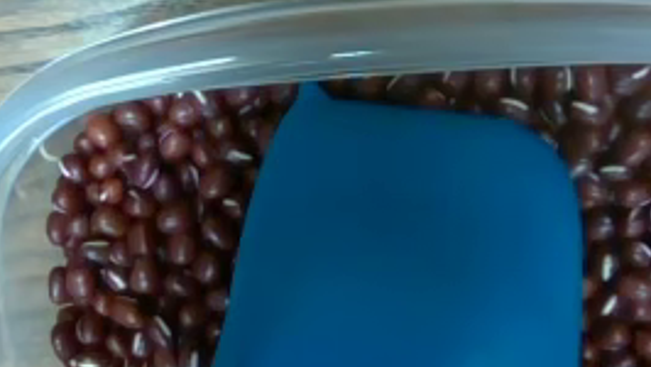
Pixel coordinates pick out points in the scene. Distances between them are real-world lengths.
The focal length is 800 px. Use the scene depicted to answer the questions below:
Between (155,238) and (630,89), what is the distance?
0.093 metres

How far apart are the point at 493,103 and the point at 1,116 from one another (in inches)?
3.54

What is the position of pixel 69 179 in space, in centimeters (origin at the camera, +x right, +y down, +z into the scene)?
(-5.1, -0.1, 15.3)

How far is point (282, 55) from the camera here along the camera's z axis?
0.131 metres

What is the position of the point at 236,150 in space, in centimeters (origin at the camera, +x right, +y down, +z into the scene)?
(-1.7, -0.6, 15.1)

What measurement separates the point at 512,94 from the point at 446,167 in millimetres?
27

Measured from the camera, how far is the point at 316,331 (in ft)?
0.382

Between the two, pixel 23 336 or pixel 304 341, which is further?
pixel 23 336

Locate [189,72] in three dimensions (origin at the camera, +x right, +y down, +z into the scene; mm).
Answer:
(-22, -18, 129)

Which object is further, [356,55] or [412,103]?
[412,103]

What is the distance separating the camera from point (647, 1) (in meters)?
0.195

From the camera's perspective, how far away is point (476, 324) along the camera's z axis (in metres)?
0.122

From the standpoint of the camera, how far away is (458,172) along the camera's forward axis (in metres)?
0.137

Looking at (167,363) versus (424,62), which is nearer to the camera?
(424,62)

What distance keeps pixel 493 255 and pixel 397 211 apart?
16 mm

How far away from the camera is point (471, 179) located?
13.7 cm

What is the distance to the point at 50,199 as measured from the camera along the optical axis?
153 mm

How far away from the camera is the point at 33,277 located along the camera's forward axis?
0.151 metres

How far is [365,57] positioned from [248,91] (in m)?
0.028

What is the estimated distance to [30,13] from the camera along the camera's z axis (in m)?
0.187

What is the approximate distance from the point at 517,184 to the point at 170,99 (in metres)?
0.063

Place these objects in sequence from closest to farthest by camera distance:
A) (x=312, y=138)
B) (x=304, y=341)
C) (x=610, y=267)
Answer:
(x=304, y=341), (x=312, y=138), (x=610, y=267)

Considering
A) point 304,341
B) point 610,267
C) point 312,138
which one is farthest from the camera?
point 610,267
